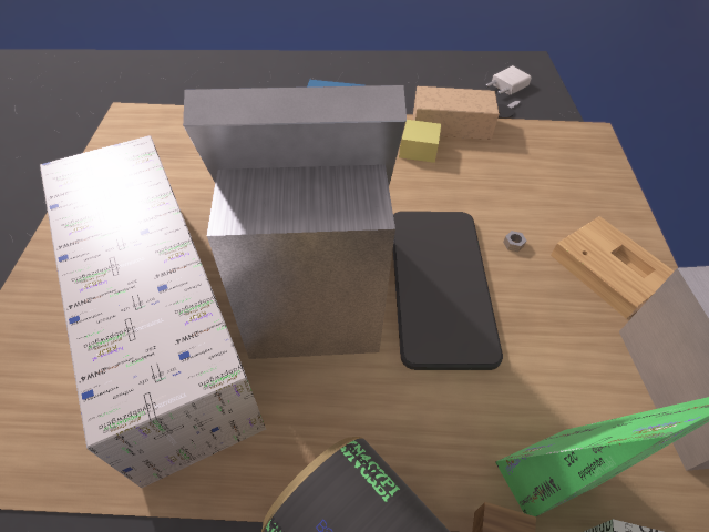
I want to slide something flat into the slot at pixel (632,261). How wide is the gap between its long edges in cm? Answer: around 1.6 cm
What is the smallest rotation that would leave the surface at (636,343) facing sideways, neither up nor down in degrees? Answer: around 0°
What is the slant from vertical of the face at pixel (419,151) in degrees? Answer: around 0°
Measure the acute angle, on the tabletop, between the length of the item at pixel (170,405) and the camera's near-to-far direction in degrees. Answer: around 28°
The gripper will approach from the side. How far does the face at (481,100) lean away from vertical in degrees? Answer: around 90°
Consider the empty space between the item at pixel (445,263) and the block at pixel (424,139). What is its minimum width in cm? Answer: around 7.6 cm
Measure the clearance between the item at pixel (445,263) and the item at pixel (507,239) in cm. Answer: around 2.4 cm
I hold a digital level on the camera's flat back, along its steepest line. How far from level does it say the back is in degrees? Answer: around 38°
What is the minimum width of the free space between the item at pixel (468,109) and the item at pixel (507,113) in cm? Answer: around 0.9 cm
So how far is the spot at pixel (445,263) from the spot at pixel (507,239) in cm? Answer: around 6.3 cm
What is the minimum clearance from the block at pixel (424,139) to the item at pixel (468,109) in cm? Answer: around 0.7 cm
